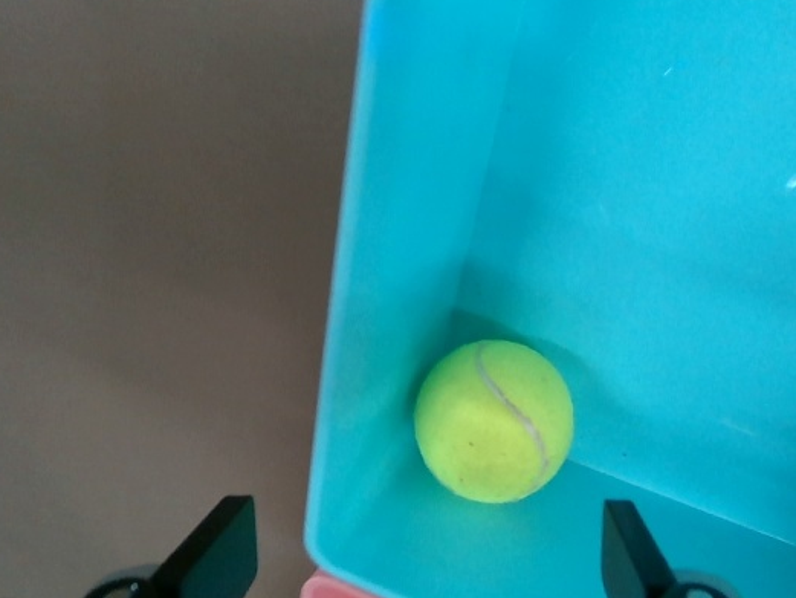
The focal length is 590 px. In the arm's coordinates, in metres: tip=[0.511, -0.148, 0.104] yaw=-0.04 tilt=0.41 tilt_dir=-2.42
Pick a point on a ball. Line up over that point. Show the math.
Ball: at (494, 421)
Going straight down, the gripper lands at: (498, 385)
Error right in the picture ≈ 0.000 m
Error up in the picture ≈ -0.012 m
Picture right, in the arm's axes = (cos(yaw), sin(yaw)) = (cos(-0.04), sin(-0.04)) = (0.999, -0.040)
Picture up, in the arm's axes = (-sin(yaw), cos(yaw)) = (0.040, 0.999)
Move = error right · picture right + error up · picture up = 0.000 · (0.999, -0.040) + (-0.012) · (0.040, 0.999) = (0.000, -0.012) m
Target = tip + move = (0.511, -0.148) + (0.000, -0.012) = (0.511, -0.160) m
Distance to move = √(0.000² + (-0.012)²) = 0.012 m
Already lined up (within 0.02 m)? 0.012 < 0.02, so yes
